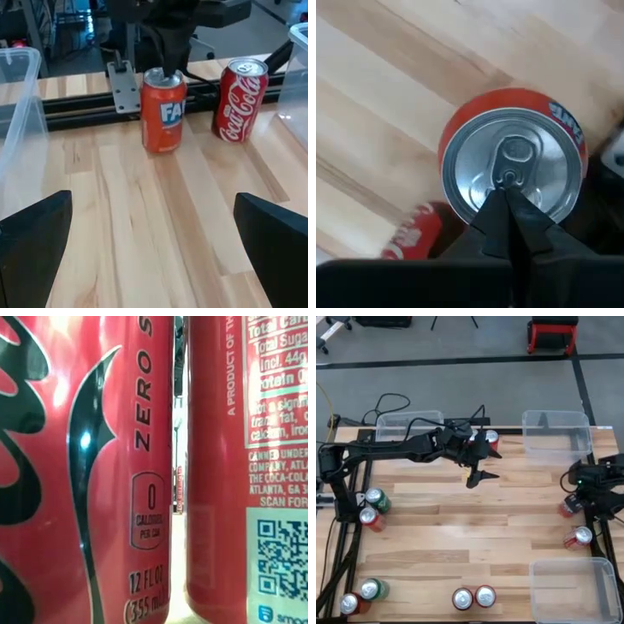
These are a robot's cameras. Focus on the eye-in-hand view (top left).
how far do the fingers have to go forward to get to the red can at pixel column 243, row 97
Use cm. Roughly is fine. 30 centimeters
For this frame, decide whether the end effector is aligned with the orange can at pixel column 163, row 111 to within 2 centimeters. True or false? False
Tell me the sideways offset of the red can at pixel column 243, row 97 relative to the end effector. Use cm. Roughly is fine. Right 15 centimeters
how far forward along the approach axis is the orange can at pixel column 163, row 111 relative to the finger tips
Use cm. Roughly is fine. 29 centimeters
